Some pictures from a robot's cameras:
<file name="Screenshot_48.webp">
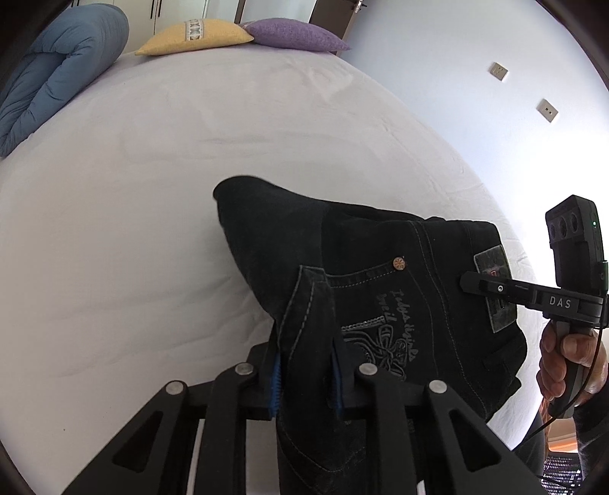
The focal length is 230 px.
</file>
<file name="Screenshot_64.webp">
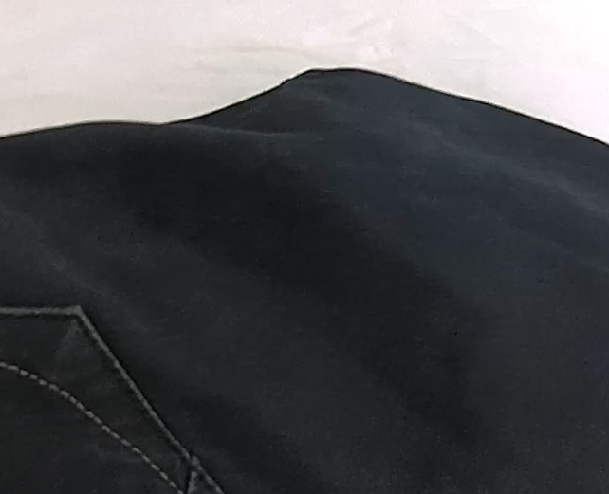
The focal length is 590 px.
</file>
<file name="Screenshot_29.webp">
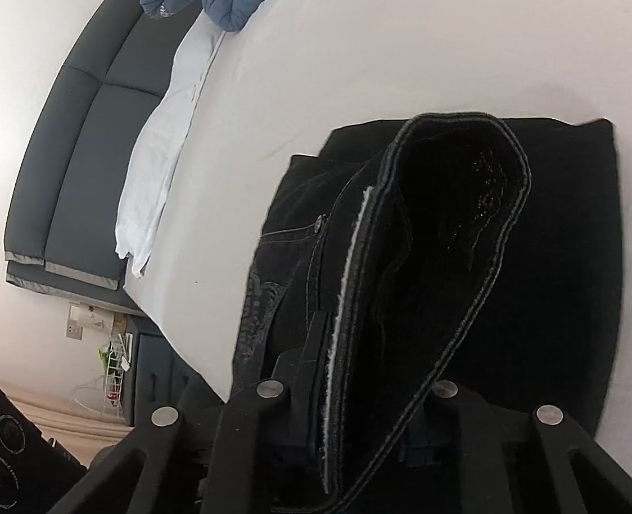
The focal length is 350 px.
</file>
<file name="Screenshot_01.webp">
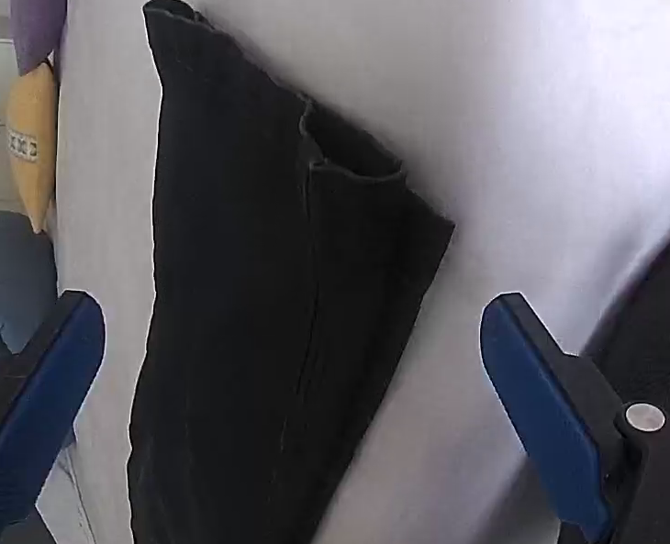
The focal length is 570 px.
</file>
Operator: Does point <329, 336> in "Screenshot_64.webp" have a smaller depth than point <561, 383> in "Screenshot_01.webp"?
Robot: No.
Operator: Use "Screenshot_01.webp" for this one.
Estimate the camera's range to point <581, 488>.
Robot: Roughly 3 in.
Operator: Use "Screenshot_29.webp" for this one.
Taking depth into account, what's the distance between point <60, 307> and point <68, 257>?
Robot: Roughly 12 in.
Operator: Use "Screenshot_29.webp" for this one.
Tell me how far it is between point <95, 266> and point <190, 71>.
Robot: Roughly 36 in.
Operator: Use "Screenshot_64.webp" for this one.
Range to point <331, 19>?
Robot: Roughly 9 in.
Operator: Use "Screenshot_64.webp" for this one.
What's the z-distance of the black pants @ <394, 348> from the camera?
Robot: Roughly 5 in.
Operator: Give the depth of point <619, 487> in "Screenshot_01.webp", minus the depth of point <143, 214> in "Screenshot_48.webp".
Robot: -5 in.
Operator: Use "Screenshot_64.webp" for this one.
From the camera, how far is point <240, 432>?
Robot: Roughly 5 in.
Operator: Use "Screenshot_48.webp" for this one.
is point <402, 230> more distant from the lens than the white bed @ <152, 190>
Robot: No.
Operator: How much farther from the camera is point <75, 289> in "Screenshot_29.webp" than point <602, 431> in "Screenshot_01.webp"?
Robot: 48 in.
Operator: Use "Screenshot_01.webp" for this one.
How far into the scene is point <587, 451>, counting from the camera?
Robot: Roughly 3 in.
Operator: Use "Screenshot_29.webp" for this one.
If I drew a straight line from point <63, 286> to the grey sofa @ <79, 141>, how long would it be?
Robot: Roughly 25 in.
